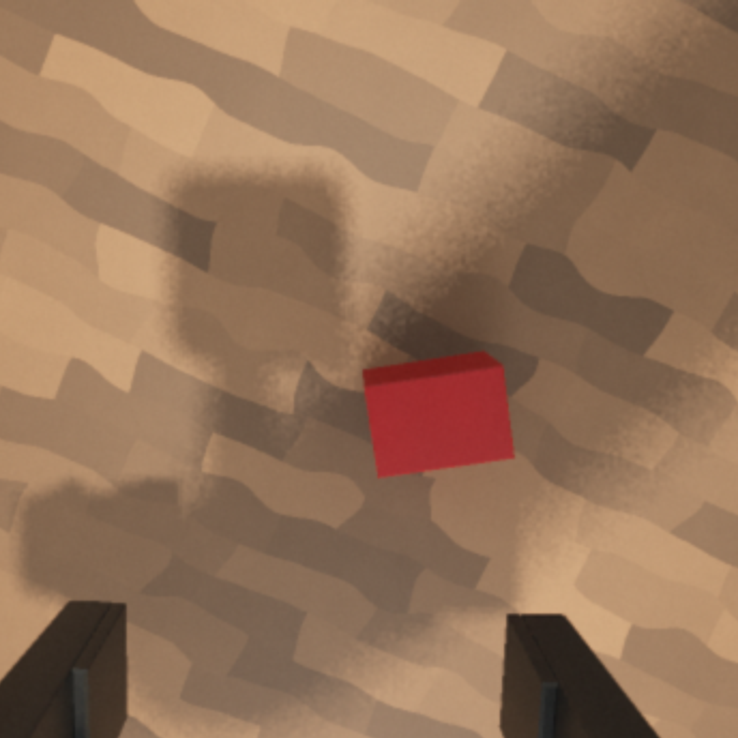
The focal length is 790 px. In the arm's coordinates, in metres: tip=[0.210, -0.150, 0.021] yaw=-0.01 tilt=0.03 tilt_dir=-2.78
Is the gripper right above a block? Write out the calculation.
Block: pixel (438, 415)
Where the gripper would land: (330, 482)
Error right in the image ≈ 0.029 m
Error up in the image ≈ 0.029 m
Image right, in the arm's axes = (cos(yaw), sin(yaw)) = (cos(-0.01), sin(-0.01)) = (1.000, -0.010)
Image up, in the arm's axes = (-sin(yaw), cos(yaw)) = (0.010, 1.000)
Move = error right × image right + error up × image up = 0.029 × (1.000, -0.010) + 0.029 × (0.010, 1.000) = (0.029, 0.029) m
New position = tip + move = (0.210, -0.150) + (0.029, 0.029) = (0.239, -0.121) m
Length of the move = √(0.029² + 0.029²) = 0.041 m
Lined up (within 0.02 m)? 0.041 ≥ 0.02, so no
